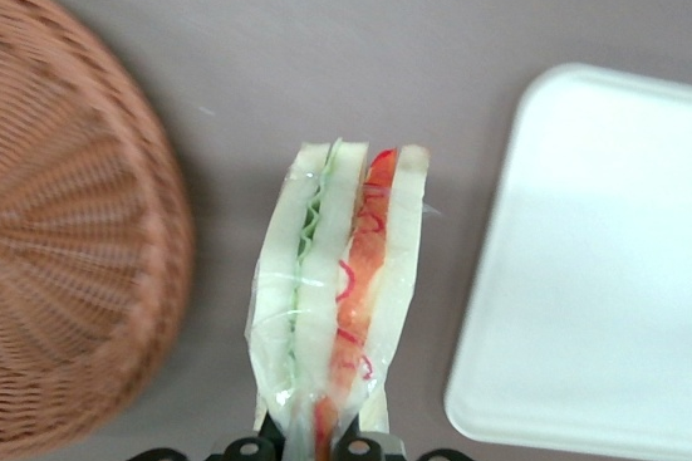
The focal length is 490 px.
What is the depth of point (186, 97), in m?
0.293
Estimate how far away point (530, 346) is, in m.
0.354
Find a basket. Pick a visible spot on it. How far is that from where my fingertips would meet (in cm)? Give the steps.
Where the fingertips would meet: pixel (318, 410), depth ≈ 16.3 cm
Basket: pixel (70, 227), depth ≈ 30.0 cm
Forward = object depth − fingertip depth = 30.0 − 16.3 = 13.7 cm
Right of the fingertips ≈ -16.4 cm
Down from the fingertips ≈ -6.9 cm
Distance = √(forward² + right² + down²) = √(13.7² + (-16.4)² + (-6.9)²) = 22.5 cm
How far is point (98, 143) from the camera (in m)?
0.287
